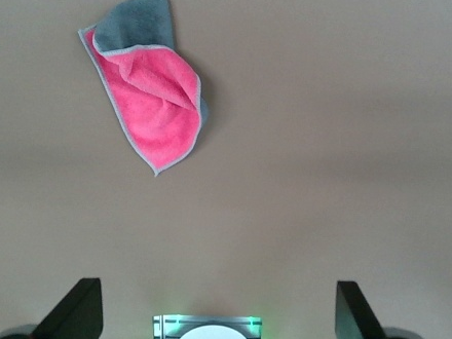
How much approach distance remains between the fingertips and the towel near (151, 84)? 37 centimetres.
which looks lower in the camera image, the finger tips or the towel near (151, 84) The finger tips.
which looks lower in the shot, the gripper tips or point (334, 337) Point (334, 337).
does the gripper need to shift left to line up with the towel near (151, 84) Yes.
